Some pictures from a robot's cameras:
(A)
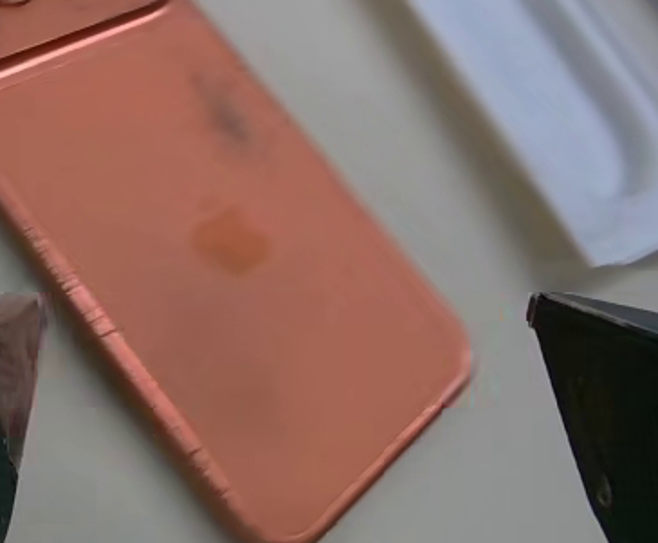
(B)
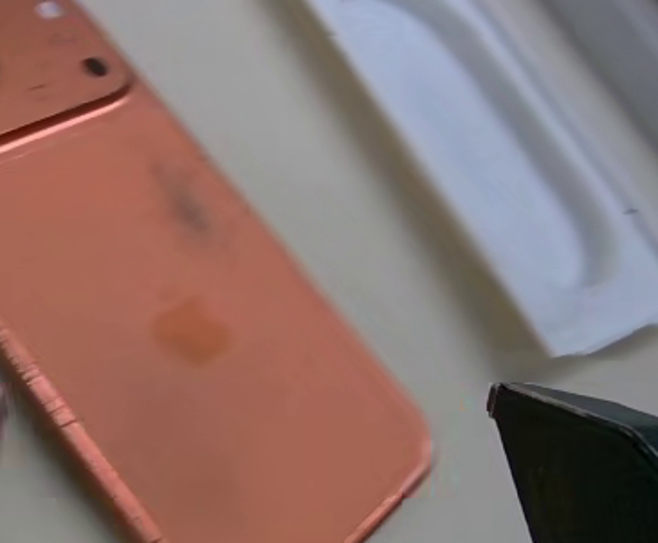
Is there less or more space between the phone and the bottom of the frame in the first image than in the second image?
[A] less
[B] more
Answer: [B] more
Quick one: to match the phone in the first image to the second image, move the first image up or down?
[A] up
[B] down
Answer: [B] down
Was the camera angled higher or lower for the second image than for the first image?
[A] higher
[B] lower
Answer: [A] higher
